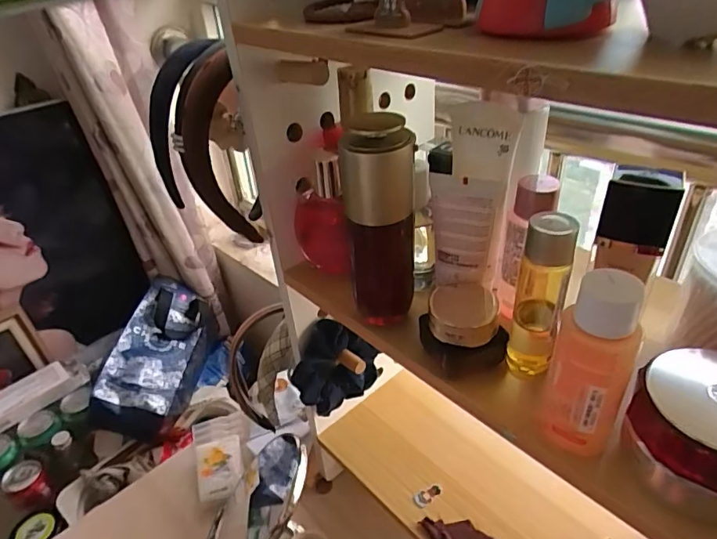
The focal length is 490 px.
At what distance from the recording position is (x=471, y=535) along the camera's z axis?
45.6cm

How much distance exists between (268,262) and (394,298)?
27.99 inches

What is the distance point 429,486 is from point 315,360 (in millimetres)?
179

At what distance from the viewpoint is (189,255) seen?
959mm

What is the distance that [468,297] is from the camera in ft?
1.11

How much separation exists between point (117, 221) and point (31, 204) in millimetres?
190

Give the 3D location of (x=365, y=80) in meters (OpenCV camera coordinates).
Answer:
(0.005, -0.138, 0.357)

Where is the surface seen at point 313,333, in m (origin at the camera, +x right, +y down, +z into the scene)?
(-0.044, 0.062, 0.475)

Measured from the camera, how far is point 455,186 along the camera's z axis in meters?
0.31

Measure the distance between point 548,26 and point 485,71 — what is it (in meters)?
0.04

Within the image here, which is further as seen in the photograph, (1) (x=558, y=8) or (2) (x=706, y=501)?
(2) (x=706, y=501)

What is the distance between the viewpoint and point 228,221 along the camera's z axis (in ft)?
1.40

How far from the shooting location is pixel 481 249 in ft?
1.06

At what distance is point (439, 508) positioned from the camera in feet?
1.58

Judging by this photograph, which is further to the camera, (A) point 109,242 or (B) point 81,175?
(A) point 109,242

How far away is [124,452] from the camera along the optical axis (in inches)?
33.03

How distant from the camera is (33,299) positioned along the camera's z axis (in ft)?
4.18

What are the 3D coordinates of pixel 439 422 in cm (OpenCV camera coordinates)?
(9.6, 18.2, 58.2)

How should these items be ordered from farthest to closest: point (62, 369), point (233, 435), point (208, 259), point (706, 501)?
1. point (208, 259)
2. point (62, 369)
3. point (233, 435)
4. point (706, 501)

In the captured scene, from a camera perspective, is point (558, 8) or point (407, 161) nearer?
point (558, 8)

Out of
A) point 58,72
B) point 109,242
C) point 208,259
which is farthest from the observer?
point 109,242

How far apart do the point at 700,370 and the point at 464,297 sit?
139mm

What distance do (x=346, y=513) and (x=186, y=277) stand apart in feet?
1.92
